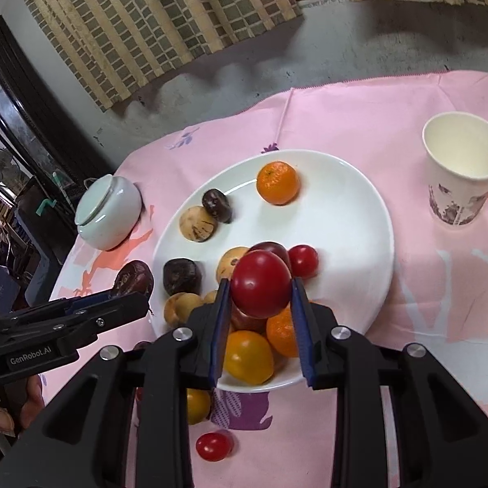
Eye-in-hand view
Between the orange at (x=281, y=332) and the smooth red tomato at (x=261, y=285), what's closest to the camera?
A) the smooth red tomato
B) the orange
A) the smooth red tomato
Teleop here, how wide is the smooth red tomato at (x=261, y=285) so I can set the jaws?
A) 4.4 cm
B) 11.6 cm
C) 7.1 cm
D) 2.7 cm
D) 2.7 cm
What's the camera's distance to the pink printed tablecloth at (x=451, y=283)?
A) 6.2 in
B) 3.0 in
A) 6.2 in
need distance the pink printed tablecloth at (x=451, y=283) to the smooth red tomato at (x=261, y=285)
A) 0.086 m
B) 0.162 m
B) 0.162 m
